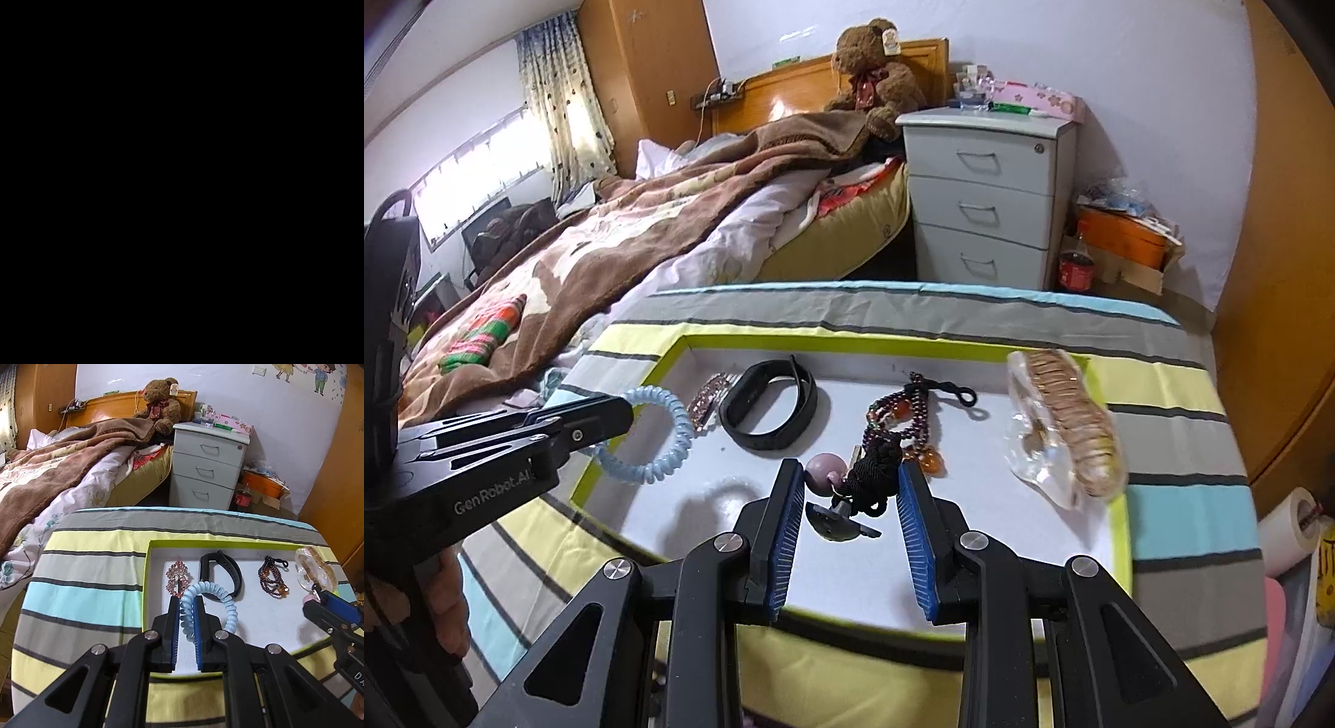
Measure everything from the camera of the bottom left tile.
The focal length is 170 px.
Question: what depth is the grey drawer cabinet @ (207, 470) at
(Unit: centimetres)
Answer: 87.4

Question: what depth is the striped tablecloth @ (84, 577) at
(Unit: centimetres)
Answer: 19.3

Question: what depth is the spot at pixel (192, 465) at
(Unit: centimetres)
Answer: 88.1

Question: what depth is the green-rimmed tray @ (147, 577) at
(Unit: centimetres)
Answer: 18.0

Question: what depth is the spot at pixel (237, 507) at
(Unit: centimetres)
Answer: 106.6

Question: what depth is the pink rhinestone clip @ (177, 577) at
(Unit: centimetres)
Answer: 20.3

